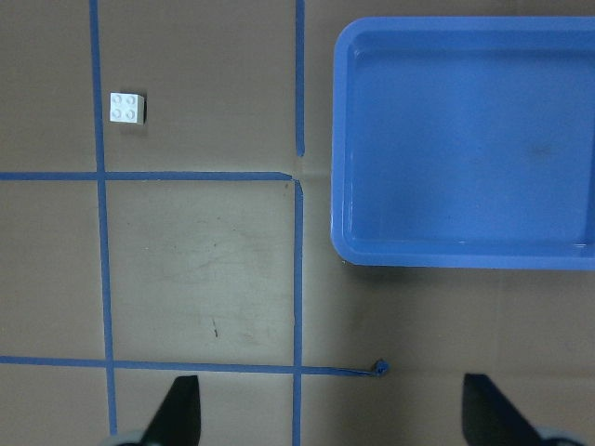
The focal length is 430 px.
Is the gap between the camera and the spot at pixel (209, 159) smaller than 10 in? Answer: No.
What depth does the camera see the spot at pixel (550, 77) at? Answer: Roughly 47.6 cm from the viewpoint.
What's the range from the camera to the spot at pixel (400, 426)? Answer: It's 53.6 cm away.
